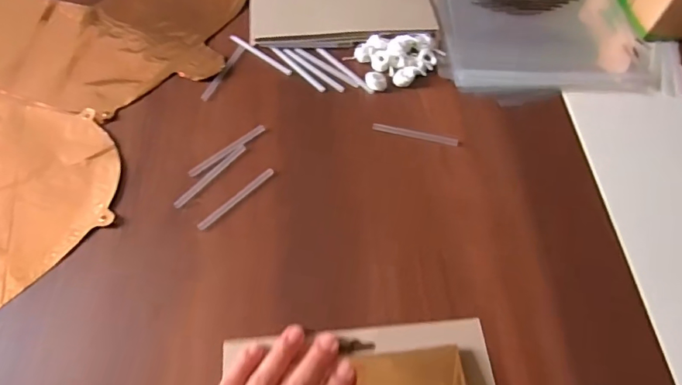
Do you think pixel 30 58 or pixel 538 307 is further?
pixel 30 58

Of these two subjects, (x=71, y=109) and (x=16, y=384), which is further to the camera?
(x=71, y=109)

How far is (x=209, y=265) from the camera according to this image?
0.38 metres

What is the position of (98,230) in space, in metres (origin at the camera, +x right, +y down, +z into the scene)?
(-0.197, 0.031, 0.385)

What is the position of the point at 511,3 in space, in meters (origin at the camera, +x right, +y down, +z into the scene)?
(0.198, -0.219, 0.549)

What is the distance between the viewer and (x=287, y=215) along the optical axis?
1.332 ft

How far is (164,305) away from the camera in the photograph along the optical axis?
1.181 feet

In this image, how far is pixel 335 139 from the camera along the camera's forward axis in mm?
441

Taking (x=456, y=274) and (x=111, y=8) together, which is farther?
(x=111, y=8)

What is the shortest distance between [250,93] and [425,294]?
0.834ft

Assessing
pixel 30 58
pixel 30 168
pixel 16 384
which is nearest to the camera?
pixel 16 384

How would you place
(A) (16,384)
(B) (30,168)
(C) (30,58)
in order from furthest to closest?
(C) (30,58) → (B) (30,168) → (A) (16,384)

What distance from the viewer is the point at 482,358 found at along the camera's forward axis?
1.137ft

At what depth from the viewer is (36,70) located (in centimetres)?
47.5

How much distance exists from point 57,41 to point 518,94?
483mm

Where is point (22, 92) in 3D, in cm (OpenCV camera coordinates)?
(-30.9, -9.7, 45.9)

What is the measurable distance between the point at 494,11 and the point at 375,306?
1.224 feet

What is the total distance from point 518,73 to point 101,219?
0.42 m

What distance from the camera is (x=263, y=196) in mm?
414

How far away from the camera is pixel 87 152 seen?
42.3cm

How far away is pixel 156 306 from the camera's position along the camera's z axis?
1.178 ft

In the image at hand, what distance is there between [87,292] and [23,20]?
1.106 ft

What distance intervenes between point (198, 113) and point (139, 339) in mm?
211
